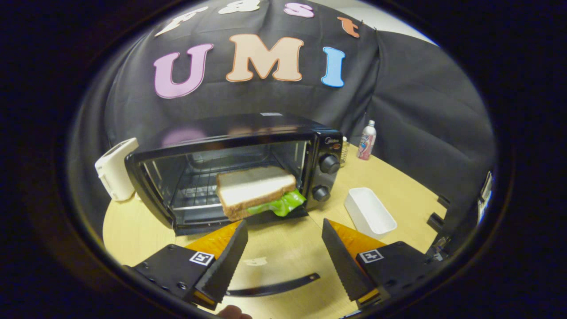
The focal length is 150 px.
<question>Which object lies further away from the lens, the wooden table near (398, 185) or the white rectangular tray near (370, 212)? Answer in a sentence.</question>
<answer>As for the wooden table near (398, 185) and the white rectangular tray near (370, 212), the farther away is the wooden table.</answer>
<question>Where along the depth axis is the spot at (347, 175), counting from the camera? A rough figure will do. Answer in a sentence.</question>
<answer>Measured from the camera, the spot at (347, 175) is 437 millimeters away.</answer>
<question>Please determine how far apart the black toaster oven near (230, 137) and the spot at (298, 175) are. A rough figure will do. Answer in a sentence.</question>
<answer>The actual distance between the black toaster oven near (230, 137) and the spot at (298, 175) is close to 136 millimeters.</answer>
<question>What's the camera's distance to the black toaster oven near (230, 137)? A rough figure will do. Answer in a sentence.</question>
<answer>The range from the camera to the black toaster oven near (230, 137) is 154 millimeters.</answer>
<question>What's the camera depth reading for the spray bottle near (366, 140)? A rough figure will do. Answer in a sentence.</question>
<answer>The distance from the camera to the spray bottle near (366, 140) comes out to 526 millimeters.</answer>
